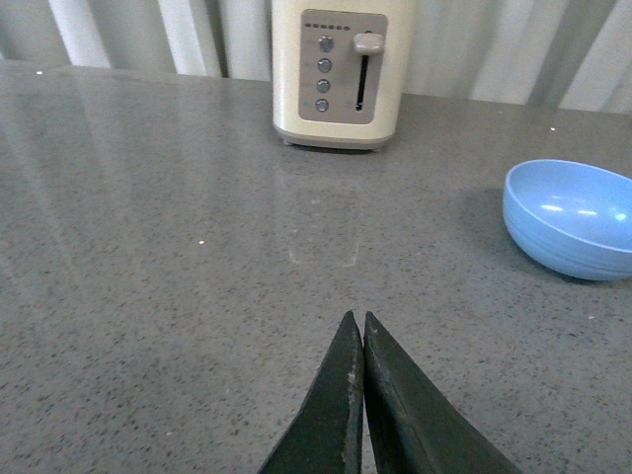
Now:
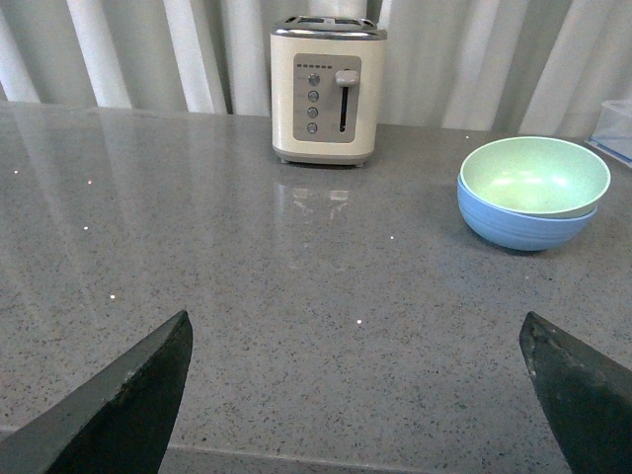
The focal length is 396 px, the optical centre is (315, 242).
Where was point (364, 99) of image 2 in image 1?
[388, 70]
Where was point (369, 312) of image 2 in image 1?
hidden
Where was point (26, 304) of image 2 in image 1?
out of view
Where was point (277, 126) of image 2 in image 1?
[280, 102]
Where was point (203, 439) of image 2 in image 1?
out of view
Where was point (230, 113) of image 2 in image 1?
[225, 75]
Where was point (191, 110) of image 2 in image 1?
[179, 71]
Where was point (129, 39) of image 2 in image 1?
out of view
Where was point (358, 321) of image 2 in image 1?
hidden
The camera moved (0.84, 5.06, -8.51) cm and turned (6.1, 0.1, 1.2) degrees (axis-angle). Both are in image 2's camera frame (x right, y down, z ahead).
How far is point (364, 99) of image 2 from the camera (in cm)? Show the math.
Same point in image 1: (388, 70)
Lens distortion: small
With the camera's turn undone = (388, 70) rotated by (-6.1, -0.1, -1.2) degrees = (381, 117)
Shift in y = 117 - 99 = 18 px
Pixels from centre = 117 - 242 = -125 px
Depth = (focal length * move down - pixels from centre * move ahead) / shift = (396 * 5.06 - (-125) * (-8.51)) / 18 = (2003.76 - 1063.75) / 18 = 940.01 / 18 = 52.2 cm
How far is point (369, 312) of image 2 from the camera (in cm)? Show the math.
Same point in image 1: hidden, so can't triangulate
Depth: about 32.4 cm
